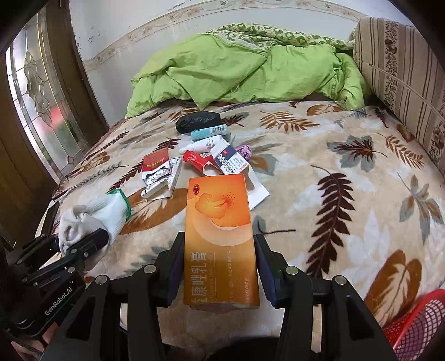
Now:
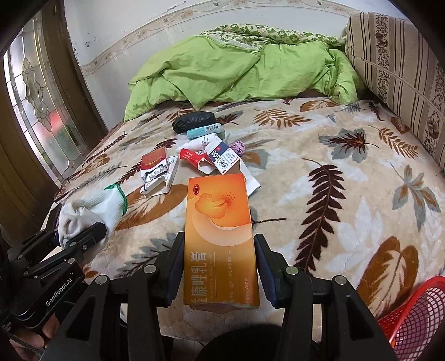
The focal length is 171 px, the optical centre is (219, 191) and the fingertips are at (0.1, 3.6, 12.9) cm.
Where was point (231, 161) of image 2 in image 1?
[239, 167]
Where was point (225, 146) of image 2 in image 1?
[233, 150]
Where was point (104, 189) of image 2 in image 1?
[107, 194]
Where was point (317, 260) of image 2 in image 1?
[326, 274]
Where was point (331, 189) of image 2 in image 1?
[340, 199]
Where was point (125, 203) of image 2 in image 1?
[128, 209]
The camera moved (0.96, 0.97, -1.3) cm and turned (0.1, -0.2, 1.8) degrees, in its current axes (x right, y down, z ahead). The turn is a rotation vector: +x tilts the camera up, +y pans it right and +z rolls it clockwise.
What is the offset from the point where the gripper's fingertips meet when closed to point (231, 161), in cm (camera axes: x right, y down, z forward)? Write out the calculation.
Match in image 1: (239, 167)
Lens distortion: small
Without the rotation = (239, 167) rotated by (-0.1, 0.2, -1.8) degrees = (239, 167)
Shift in x = 239 − 231 = 8 px, too small to triangulate
Estimated depth ≈ 23.6 cm
Right of the camera = (x − centre x) × depth / focal length = (231 − 219) × 23.6 / 171 = 1.7 cm
Down from the camera = (y − centre y) × depth / focal length = (161 − 191) × 23.6 / 171 = -4.1 cm
Offset = (right, down, depth) − fingertips = (1.7, -4.1, 23.6) − (0.1, 3.6, 12.9) = (1.6, -7.7, 10.7) cm
If I closed now, would that point be between the fingertips? no
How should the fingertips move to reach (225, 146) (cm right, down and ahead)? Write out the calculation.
Match in image 1: (233, 150)
Lens distortion: small
Without the rotation = (233, 150) rotated by (-0.1, 0.2, -1.8) degrees = (232, 150)
Shift in x = 232 − 225 = 7 px, too small to triangulate
Estimated depth ≈ 26.4 cm
Right of the camera ≈ 1.0 cm
Down from the camera ≈ -7.2 cm
Offset = (right, down, depth) − fingertips = (1.0, -7.2, 26.4) − (0.1, 3.6, 12.9) = (0.9, -10.8, 13.5) cm
If I closed now, would that point be between the fingertips? no
